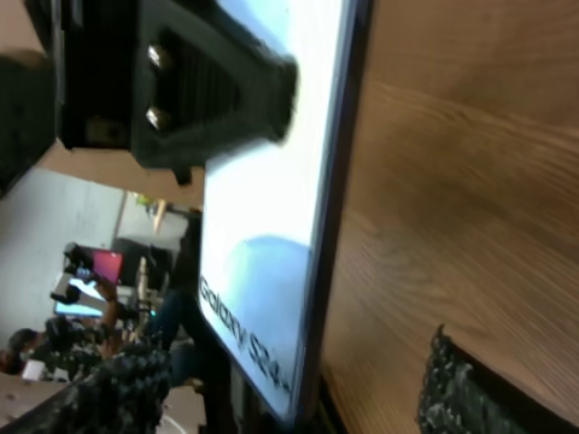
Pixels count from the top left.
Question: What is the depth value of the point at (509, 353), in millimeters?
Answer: 286 millimeters

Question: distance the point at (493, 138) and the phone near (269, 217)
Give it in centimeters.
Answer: 30.7 centimeters

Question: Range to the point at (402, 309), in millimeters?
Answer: 406 millimeters

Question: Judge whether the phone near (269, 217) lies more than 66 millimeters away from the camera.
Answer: yep

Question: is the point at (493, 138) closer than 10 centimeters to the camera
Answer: nope

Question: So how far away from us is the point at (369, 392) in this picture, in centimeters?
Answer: 41.9 centimeters

